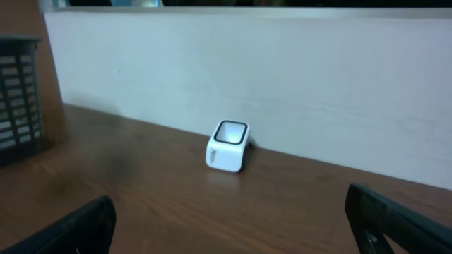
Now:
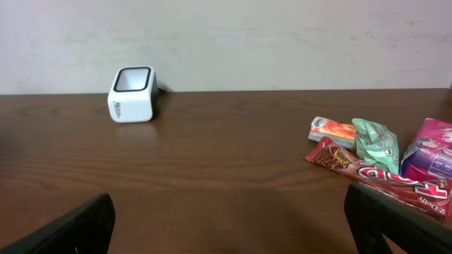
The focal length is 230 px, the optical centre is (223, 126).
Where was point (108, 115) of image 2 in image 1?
[203, 158]
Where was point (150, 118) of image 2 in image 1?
[237, 170]
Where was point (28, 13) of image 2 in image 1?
[166, 66]
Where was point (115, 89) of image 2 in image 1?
[215, 138]
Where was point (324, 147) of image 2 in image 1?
out of view
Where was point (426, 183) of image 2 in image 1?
out of view
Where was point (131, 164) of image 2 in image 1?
[217, 211]
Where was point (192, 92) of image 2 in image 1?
[276, 152]
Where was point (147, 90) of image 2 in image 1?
[242, 146]
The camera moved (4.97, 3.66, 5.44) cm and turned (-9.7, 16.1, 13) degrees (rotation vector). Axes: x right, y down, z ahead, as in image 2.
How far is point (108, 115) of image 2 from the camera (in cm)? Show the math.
Same point in image 1: (203, 158)
Lens distortion: small
Corrected for the turn = (203, 158) rotated by (9.7, -16.1, -13) degrees = (139, 131)
Disparity in x = 139 - 108 = 31 px
Pixels from centre = 139 - 223 = -84 px
Depth = (focal length × move right - pixels from centre × move ahead) / disparity = (230 × 4.97 - (-84) × 5.44) / 31 = (1143.1 - (-456.96)) / 31 = 1600.06 / 31 = 51.6 cm
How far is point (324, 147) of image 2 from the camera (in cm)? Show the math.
Same point in image 1: out of view, so can't triangulate
Depth by eye ≈ 35.5 cm
